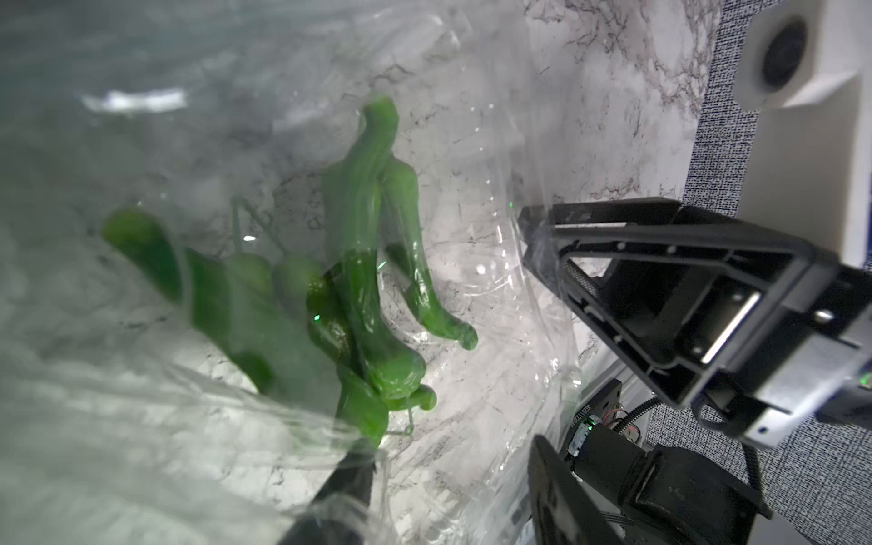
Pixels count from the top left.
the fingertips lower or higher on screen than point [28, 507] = higher
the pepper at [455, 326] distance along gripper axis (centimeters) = 8.0
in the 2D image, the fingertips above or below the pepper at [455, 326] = below
